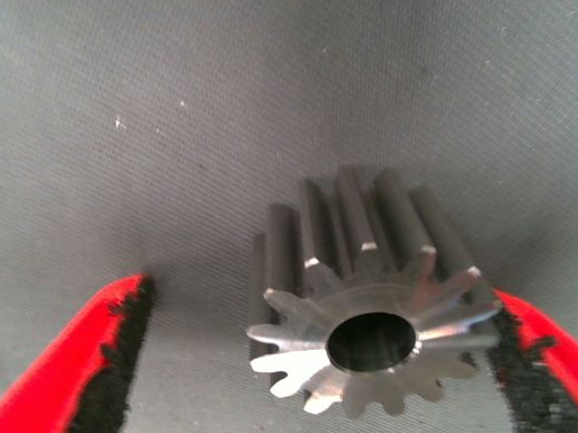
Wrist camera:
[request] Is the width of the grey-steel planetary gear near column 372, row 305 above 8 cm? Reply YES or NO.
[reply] NO
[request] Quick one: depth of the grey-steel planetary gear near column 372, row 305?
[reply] 2.8 in, roughly.
